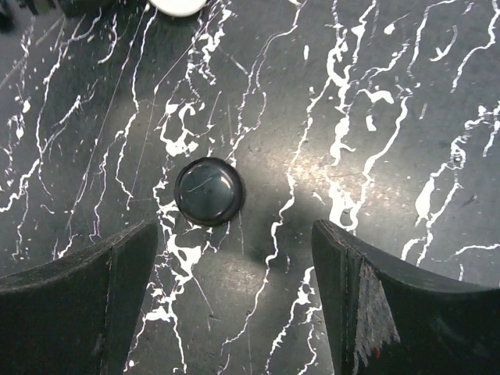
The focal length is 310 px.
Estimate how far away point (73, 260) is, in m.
0.089
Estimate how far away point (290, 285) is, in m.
0.221
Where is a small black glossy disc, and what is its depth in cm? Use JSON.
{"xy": [208, 191], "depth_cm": 20.9}
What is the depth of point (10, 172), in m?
0.251
